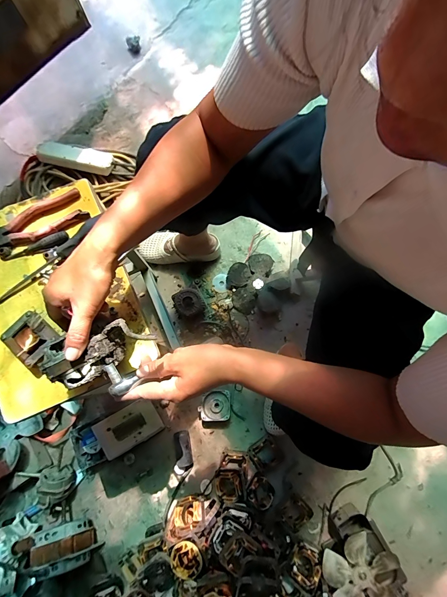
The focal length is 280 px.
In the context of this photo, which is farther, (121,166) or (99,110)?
(99,110)

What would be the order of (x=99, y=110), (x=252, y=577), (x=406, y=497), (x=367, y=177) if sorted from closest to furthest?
(x=367, y=177)
(x=252, y=577)
(x=406, y=497)
(x=99, y=110)

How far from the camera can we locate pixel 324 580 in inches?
24.25

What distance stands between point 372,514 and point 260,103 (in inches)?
37.55

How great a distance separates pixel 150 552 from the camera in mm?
674

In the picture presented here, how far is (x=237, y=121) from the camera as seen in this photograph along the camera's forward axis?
0.320 m

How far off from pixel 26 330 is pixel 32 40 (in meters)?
0.948

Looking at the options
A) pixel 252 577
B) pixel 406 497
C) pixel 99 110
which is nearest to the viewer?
pixel 252 577

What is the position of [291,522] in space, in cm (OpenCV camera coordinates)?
(18.8, 61.3, 70.9)

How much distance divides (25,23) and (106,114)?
0.266 m

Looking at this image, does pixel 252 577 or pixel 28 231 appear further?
pixel 252 577

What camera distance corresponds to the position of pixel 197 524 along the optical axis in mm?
656

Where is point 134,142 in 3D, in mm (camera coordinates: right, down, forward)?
(-302, -532, 1045)

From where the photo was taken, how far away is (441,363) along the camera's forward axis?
23.5 centimetres

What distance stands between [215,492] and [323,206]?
0.749 metres

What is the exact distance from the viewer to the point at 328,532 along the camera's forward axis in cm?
70.8

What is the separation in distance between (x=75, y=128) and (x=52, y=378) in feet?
3.548

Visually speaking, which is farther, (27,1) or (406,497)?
(27,1)

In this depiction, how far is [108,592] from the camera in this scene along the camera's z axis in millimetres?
663

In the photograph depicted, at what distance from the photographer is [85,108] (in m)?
1.126

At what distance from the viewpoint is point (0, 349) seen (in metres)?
0.431

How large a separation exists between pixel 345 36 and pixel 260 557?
34.07 inches

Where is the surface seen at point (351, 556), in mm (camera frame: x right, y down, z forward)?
(315, 632, 622)
